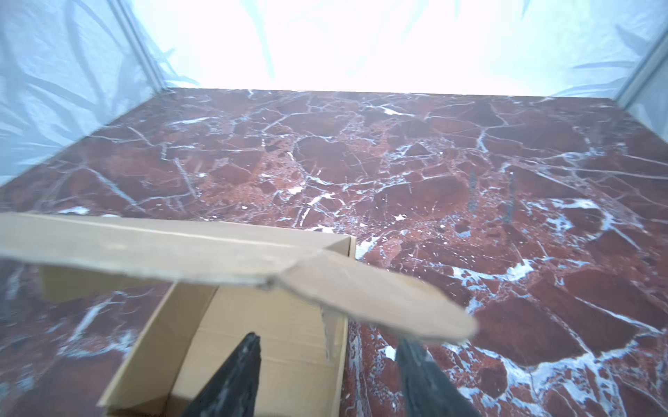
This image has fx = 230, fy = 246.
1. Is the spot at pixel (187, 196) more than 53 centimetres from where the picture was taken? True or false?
false
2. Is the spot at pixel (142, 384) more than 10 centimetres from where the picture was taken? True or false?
true
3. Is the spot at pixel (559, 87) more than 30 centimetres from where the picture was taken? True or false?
true
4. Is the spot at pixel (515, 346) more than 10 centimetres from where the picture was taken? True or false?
true
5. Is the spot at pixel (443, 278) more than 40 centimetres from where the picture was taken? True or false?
false
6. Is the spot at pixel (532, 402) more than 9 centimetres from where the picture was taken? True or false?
true
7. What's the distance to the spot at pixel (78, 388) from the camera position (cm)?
20.5 centimetres
